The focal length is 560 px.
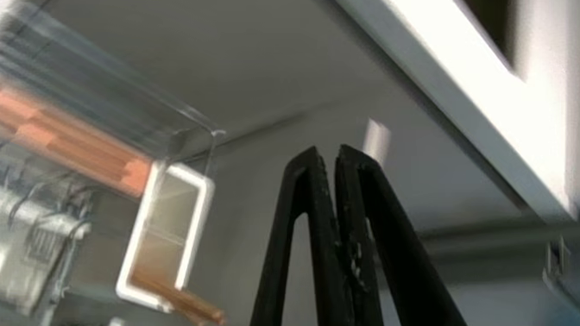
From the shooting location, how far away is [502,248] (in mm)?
795

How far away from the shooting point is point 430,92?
0.60 meters

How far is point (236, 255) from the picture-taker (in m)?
0.67

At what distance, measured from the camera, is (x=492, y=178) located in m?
0.70

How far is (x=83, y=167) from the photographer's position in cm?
55.0
